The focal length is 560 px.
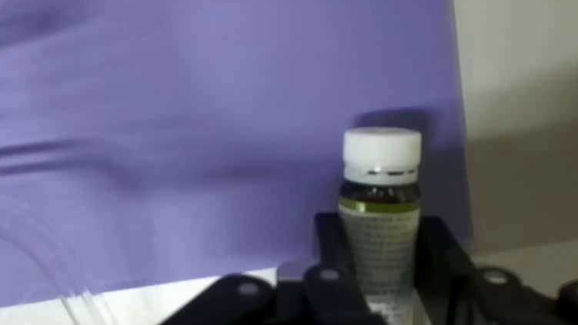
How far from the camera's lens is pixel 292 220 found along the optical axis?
7.01 inches

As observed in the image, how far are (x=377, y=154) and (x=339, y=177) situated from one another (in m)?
0.03

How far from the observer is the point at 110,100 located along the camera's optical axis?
0.576 feet

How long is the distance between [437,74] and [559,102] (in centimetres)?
3.9

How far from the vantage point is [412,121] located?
17.5 cm

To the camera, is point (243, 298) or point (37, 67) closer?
point (243, 298)

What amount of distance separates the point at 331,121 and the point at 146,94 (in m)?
0.06

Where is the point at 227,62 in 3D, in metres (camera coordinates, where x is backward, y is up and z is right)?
(-0.175, 0.031, -0.019)

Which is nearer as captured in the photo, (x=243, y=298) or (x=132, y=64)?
(x=243, y=298)

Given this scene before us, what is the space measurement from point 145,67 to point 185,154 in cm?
2.9

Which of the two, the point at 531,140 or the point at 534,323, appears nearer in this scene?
the point at 534,323

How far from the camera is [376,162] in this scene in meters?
0.15

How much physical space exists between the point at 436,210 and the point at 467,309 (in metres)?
0.06

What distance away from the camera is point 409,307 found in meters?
0.16

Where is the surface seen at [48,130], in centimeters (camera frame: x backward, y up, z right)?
(-17.6, 1.0, -7.5)

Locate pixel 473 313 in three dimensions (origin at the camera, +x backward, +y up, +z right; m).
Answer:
(-0.118, -0.032, 0.039)

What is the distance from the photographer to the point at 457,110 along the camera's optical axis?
17.7 cm

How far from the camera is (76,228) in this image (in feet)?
0.59

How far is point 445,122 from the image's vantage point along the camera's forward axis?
0.18 metres

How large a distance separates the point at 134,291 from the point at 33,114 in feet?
0.21

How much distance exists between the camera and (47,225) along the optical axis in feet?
0.59
